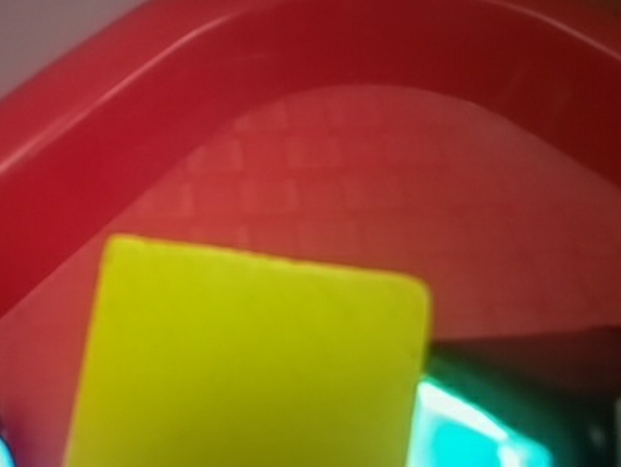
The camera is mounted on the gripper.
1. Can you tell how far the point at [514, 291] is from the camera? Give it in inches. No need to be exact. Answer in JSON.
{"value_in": 3}
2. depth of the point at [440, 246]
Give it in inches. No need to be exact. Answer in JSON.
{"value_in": 3}
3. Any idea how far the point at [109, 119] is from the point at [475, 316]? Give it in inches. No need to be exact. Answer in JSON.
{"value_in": 2}
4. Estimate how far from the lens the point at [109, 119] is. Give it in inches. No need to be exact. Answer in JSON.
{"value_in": 3}
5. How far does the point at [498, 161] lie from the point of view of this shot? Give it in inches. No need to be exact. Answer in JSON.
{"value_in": 3}
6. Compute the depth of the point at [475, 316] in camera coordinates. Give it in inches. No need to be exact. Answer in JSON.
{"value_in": 3}
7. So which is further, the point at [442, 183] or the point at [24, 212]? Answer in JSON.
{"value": "point at [442, 183]"}
